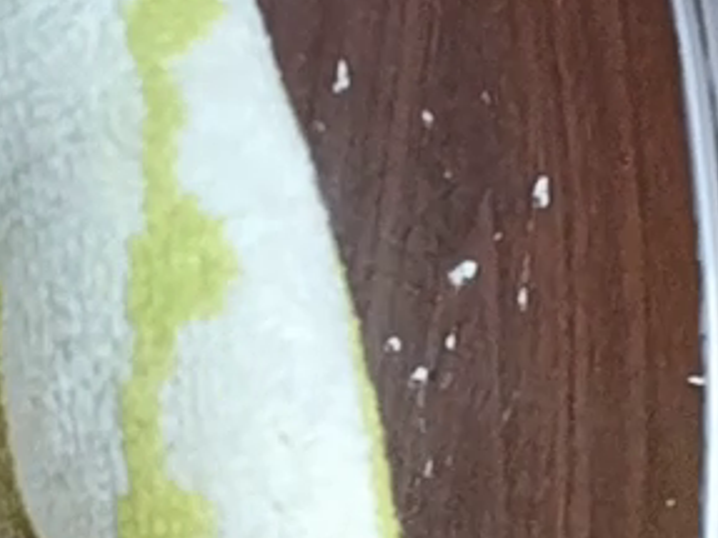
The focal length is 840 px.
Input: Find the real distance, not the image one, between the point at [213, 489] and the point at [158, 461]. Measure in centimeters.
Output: 0.5 centimeters
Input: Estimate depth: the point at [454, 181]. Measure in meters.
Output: 0.156 meters
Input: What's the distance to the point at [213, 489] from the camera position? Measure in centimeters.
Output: 6.1 centimeters
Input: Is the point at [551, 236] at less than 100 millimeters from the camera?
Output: No
